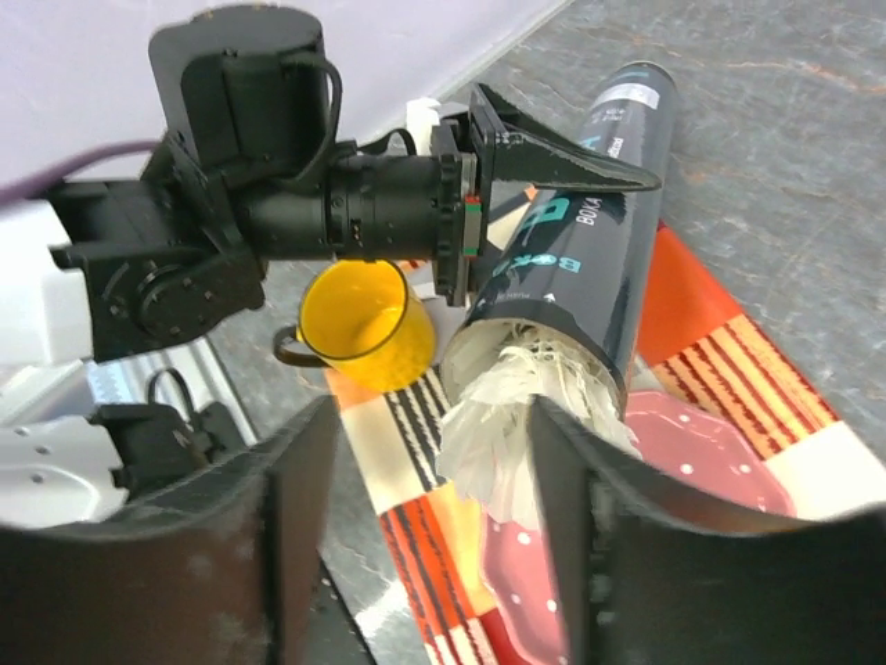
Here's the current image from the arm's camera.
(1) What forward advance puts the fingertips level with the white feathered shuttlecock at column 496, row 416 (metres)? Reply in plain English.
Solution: The gripper's remaining advance to be level with the white feathered shuttlecock at column 496, row 416 is 0.027 m.
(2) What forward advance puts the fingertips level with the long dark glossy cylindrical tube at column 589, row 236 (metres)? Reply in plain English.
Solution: The gripper's remaining advance to be level with the long dark glossy cylindrical tube at column 589, row 236 is 0.096 m.
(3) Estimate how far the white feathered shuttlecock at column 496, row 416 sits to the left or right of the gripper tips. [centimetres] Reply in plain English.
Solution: Measured left/right from the fingertips, the white feathered shuttlecock at column 496, row 416 sits 2.3 cm right.
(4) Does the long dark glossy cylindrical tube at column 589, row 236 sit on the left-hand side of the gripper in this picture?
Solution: No
